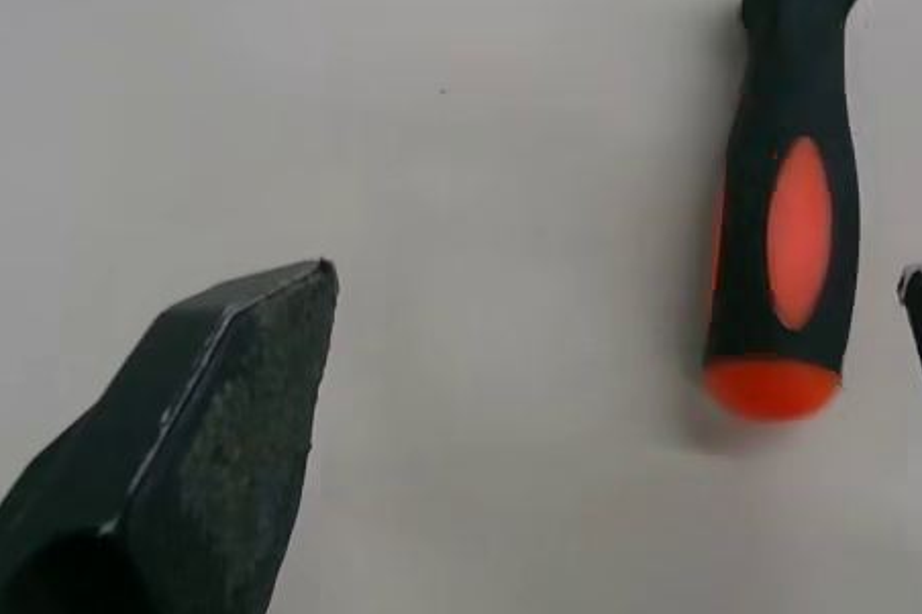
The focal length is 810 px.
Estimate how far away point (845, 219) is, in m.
0.148
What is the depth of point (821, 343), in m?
0.139
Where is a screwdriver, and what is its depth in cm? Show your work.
Pixel: (788, 219)
Edge pixels: (734, 122), (850, 132)
Size in the image = √((850 − 734)² + (132 − 122)²) = 116 px
Actual size ≈ 2.2 cm
Depth = focal length × actual size / size in the image = 810 × 2.2 / 116 = 15.4 cm
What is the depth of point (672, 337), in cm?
15.6
